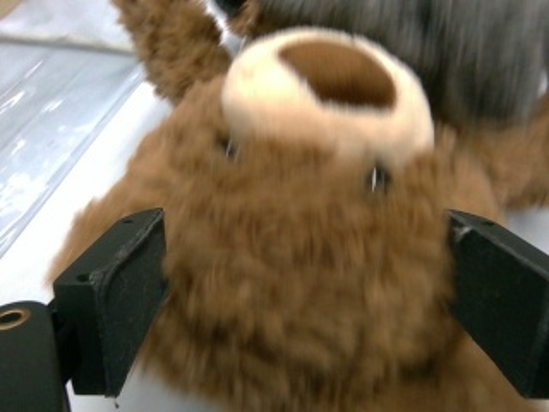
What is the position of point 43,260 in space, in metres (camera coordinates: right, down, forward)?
(-0.132, 0.031, 0.209)

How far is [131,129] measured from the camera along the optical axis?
267mm

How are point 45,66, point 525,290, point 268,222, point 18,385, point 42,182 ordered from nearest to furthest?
point 18,385 < point 525,290 < point 268,222 < point 42,182 < point 45,66

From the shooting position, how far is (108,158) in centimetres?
25.2

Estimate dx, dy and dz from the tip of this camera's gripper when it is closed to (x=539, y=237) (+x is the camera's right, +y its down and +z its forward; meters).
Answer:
(0.134, 0.009, 0.086)

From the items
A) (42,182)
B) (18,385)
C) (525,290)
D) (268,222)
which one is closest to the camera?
(18,385)

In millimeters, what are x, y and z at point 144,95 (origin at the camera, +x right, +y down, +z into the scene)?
(-102, -87, 289)

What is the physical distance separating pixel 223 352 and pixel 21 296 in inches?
6.58

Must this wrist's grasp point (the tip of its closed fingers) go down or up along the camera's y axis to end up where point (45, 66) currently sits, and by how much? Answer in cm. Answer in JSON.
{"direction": "up", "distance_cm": 13.0}

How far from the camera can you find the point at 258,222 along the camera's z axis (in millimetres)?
91

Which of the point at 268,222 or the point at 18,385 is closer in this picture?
the point at 18,385

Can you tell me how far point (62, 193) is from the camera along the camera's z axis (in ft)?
0.78

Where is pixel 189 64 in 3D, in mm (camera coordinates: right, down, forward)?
(-45, -75, 196)

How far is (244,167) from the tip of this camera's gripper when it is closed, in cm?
2.9

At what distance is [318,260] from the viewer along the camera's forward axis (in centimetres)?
8.7

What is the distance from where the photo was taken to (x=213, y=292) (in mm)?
87

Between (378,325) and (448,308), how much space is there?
0.059ft

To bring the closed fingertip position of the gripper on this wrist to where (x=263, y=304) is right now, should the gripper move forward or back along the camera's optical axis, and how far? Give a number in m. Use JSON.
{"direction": "back", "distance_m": 0.028}

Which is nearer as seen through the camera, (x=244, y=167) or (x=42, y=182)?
(x=244, y=167)

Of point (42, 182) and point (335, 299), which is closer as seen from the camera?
point (335, 299)

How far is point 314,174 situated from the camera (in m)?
0.10

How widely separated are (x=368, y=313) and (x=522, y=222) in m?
0.17

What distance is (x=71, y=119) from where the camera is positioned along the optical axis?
278mm

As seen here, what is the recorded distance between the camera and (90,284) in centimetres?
6.1

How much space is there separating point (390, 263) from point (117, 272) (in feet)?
0.20
